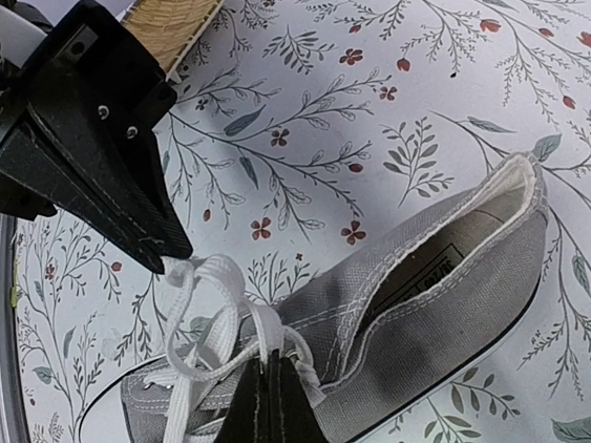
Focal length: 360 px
left or right: which way does the woven basket at (169, 18) go to reach the grey shoe at (421, 303)?
1: left 2: right
Answer: 2: right
After the gripper moves 70 centimeters in its pointing direction, are the fingertips short of the point level with the woven basket at (169, 18)?
1: No 2: Yes
Answer: 1: No
Select up or down. In the frame, which way is the woven basket at (169, 18) from the grey shoe at (421, 303)?
1: up 2: down
Answer: 1: up
versus the grey shoe at (421, 303), is the woven basket at (169, 18) farther or closer in camera depth?
1: closer 2: farther
Answer: 2: farther
